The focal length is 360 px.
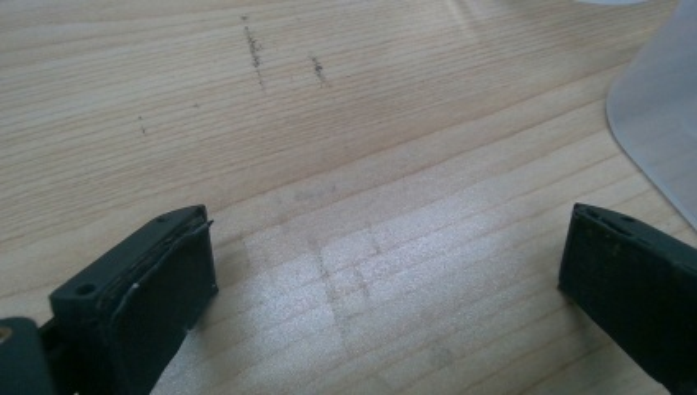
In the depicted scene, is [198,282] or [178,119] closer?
[198,282]

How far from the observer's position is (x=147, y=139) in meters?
0.12

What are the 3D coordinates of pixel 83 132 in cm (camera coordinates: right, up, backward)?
(-8.9, 2.2, -11.9)

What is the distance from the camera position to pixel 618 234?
0.07 m

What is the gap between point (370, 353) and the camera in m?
0.09

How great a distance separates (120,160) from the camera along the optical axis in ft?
0.38

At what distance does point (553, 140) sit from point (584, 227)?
52 mm

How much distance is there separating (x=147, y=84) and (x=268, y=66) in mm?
44

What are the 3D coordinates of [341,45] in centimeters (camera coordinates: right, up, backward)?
(-0.2, 5.8, -13.7)

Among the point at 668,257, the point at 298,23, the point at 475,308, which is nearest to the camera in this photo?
the point at 668,257

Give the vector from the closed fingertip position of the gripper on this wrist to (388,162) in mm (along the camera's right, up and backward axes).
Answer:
(3, 18, -2)

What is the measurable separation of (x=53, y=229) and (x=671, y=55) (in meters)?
0.21

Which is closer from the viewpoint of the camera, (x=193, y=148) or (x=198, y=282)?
(x=198, y=282)

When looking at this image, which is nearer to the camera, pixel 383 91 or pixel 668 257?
pixel 668 257

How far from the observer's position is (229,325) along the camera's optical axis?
0.09 m

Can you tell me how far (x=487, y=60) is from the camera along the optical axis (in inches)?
5.30

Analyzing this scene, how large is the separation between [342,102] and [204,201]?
57 millimetres

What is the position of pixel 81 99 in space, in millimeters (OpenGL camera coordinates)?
(-94, 35, -125)

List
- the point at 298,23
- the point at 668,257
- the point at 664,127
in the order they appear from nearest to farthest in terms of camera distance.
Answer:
1. the point at 668,257
2. the point at 664,127
3. the point at 298,23

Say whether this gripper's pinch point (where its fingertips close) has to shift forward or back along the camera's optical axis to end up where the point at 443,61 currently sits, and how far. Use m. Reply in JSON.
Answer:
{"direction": "forward", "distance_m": 0.021}

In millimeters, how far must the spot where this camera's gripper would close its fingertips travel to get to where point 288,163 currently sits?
34

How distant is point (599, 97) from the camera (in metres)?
0.13

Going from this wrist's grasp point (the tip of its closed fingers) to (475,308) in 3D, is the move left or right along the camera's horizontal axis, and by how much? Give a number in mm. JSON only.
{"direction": "right", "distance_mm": 23}

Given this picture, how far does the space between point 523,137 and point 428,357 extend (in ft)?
0.26

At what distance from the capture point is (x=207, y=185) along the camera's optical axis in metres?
0.11

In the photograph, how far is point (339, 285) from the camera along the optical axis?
97mm

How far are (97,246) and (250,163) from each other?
0.163ft
